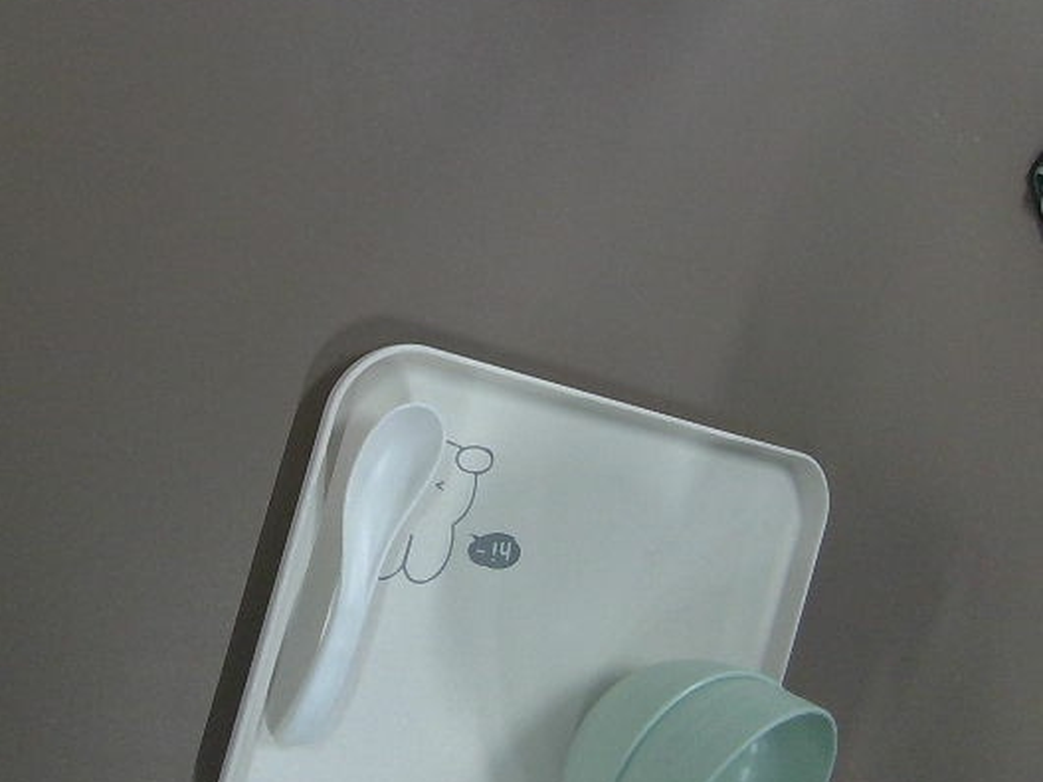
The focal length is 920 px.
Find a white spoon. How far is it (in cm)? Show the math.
Position in the image: (398, 456)
Edge pixels: (283, 744), (419, 403)
Span in the image = √((419 − 283)² + (744 − 403)²) = 367 px
Actual span ≈ 14.4 cm
Distance from the camera = focal length × actual span ÷ span in the image = 920 × 14.4 ÷ 367 = 36.1 cm
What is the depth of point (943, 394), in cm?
55.4
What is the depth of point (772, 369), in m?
0.483
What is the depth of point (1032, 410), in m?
0.602
